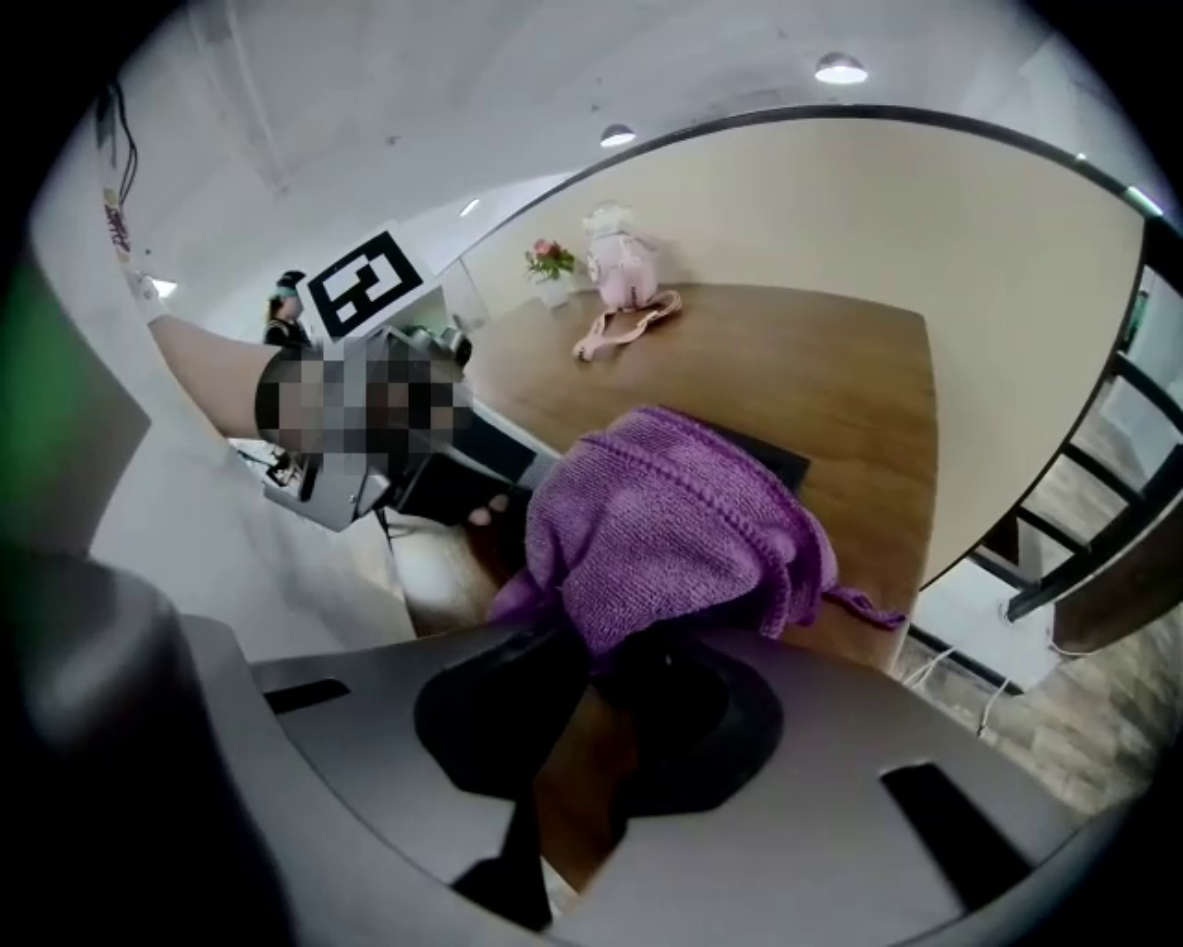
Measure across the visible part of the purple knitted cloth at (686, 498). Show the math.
Physical size ≈ 6.5 cm
Opposite edges: (679, 415), (697, 611)
Apparent size = √((697 - 679)² + (611 - 415)²) = 197 px
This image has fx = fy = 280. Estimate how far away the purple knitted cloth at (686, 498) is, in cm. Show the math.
Distance = focal length · physical size / apparent size = 280 · 6.5 / 197 = 9.2 cm
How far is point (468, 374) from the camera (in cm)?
46.4
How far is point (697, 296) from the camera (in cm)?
40.3
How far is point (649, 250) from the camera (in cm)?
37.9
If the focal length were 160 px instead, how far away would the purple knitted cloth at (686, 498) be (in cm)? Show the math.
Distance = focal length · physical size / apparent size = 160 · 6.5 / 197 = 5.3 cm
